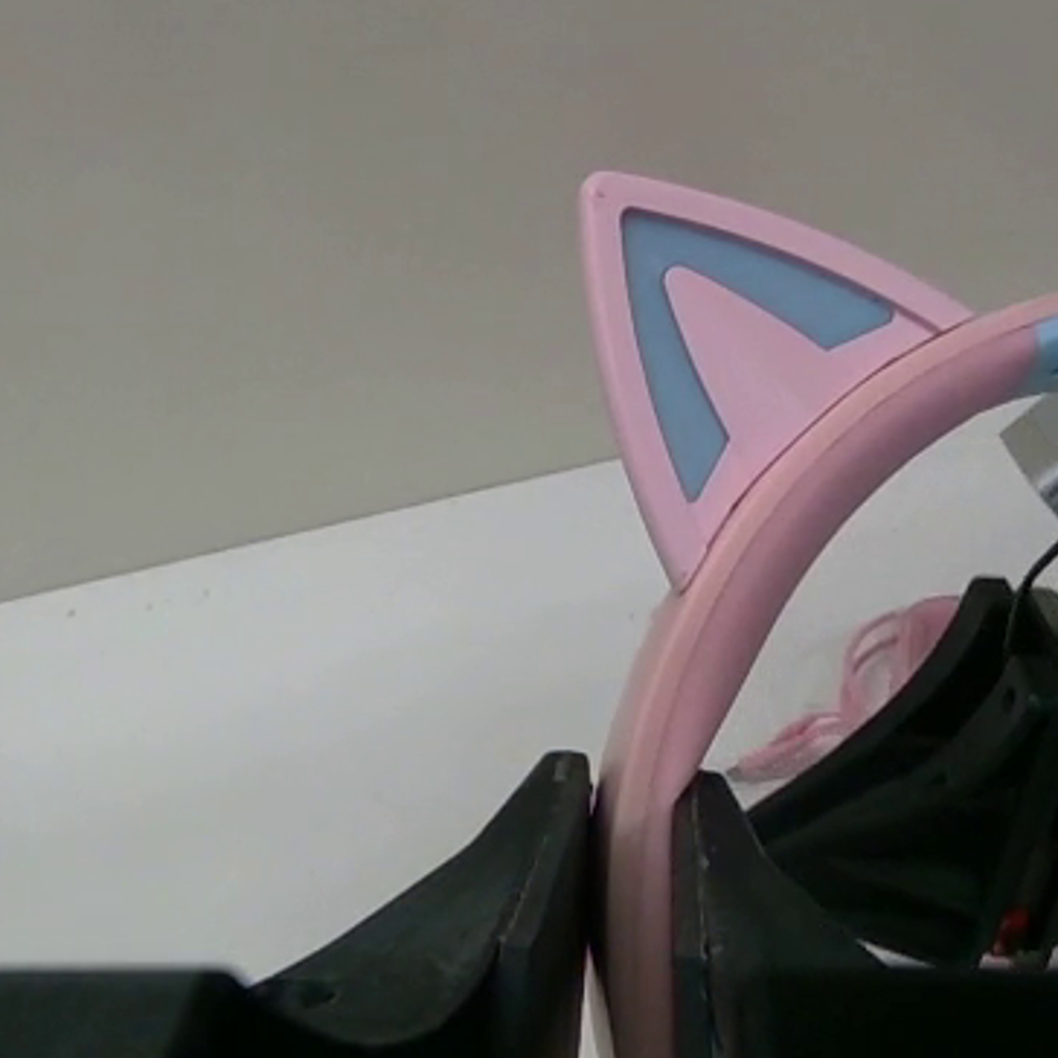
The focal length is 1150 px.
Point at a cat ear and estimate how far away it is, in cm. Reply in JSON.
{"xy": [733, 321], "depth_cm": 13.9}
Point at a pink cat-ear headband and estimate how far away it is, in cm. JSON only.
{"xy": [780, 370], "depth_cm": 13.9}
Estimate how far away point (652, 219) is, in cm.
13.9
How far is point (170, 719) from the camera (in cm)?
67.1
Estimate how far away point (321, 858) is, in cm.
61.7
